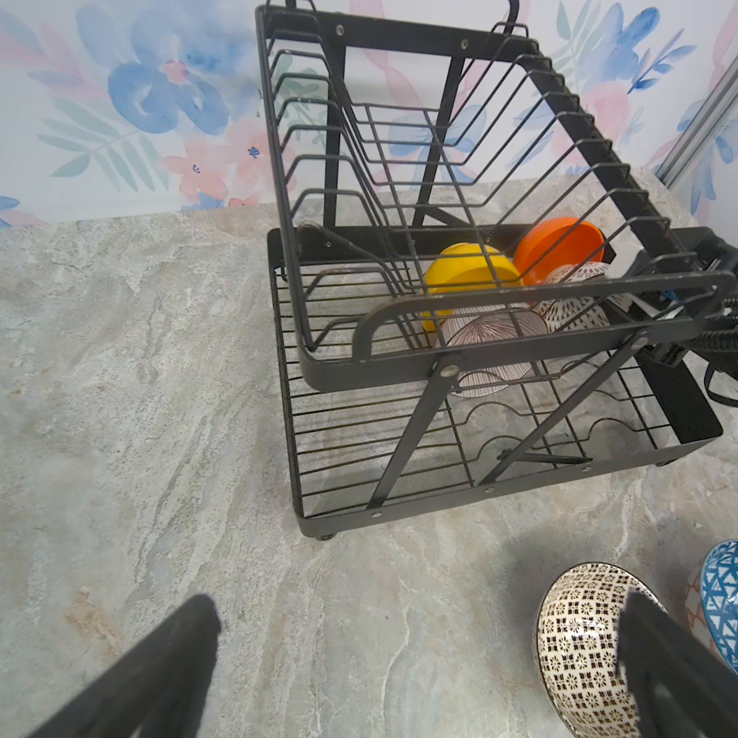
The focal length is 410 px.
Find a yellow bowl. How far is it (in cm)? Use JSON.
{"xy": [463, 272], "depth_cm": 38.8}
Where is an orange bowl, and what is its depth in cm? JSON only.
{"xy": [570, 247], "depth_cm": 48.0}
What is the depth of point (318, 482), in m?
0.373
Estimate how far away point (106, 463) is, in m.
0.346
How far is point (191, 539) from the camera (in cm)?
33.2
